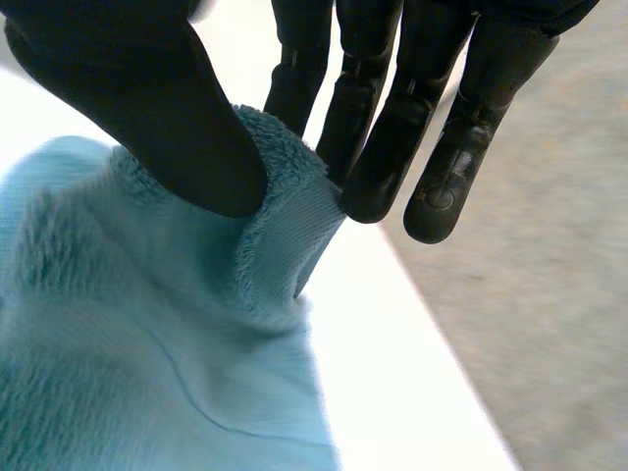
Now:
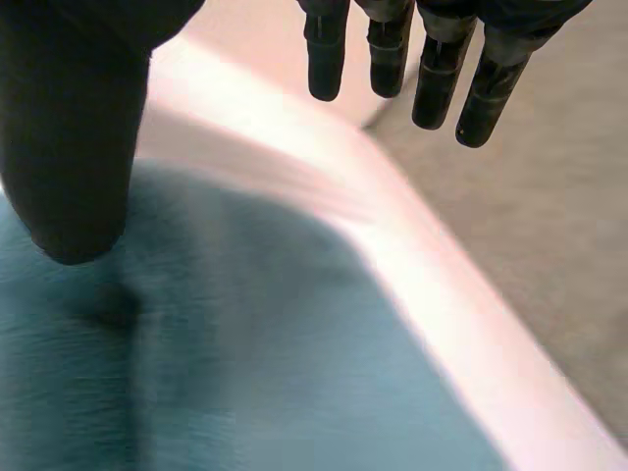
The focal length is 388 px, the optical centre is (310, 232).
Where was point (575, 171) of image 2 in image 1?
[491, 244]
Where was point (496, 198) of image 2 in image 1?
[420, 262]
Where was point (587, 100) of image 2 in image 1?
[504, 182]
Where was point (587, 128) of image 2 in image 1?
[503, 206]
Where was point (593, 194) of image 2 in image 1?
[504, 268]
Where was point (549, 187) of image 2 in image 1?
[467, 257]
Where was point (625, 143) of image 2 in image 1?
[533, 224]
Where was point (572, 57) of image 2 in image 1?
[495, 143]
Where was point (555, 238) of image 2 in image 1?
[470, 307]
